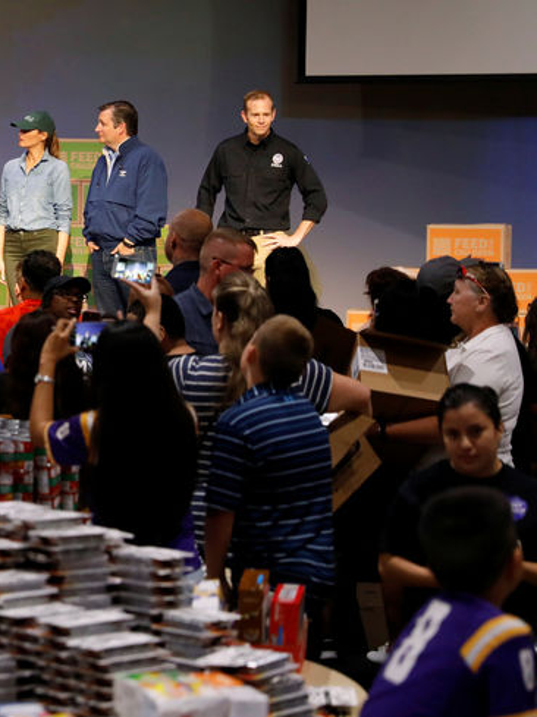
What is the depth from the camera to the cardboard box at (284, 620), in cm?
704.3
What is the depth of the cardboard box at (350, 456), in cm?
1012.5
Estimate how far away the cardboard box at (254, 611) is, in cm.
722.3
